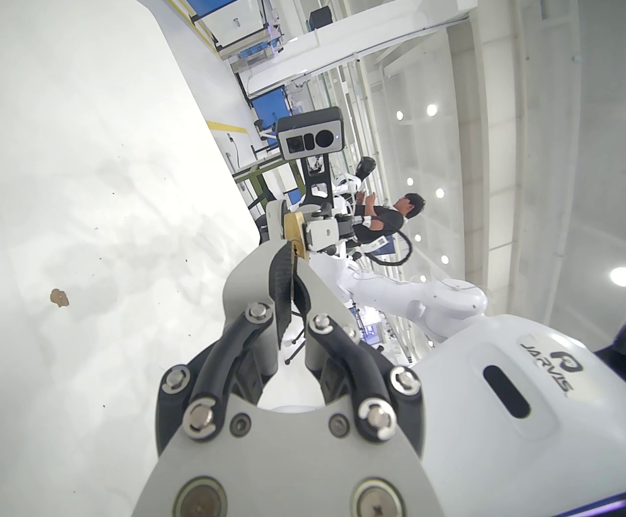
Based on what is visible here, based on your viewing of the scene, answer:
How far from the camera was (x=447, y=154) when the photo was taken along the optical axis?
395.0 centimetres

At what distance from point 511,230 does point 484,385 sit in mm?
4602

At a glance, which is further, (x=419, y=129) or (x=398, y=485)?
(x=419, y=129)

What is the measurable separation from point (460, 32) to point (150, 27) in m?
4.406

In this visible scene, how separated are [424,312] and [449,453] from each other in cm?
31.0

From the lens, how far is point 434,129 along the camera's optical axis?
4.024 meters

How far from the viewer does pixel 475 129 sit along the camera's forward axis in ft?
10.816

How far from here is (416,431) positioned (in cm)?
6.1

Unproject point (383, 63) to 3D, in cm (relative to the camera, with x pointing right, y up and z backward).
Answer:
(178.2, 404.5, -456.0)

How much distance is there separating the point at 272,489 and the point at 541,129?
419.3cm

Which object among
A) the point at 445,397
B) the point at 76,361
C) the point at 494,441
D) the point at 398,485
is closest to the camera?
the point at 398,485

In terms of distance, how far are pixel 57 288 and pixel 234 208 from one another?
453mm

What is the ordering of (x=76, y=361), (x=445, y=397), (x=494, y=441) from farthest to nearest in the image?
1. (x=445, y=397)
2. (x=494, y=441)
3. (x=76, y=361)

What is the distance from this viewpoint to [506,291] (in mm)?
4119

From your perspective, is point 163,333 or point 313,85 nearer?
point 163,333

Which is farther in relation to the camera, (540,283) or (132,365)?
(540,283)

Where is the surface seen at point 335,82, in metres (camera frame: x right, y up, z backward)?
(0.858, 3.867, -4.910)

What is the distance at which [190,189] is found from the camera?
40.2cm

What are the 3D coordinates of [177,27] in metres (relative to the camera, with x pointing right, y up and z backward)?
(-1.390, 2.735, -2.512)

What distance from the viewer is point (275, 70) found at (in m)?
4.086

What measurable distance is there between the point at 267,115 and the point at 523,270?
5.616 meters

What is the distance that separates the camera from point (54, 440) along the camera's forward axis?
125 mm

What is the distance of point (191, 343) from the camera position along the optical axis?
0.284 m
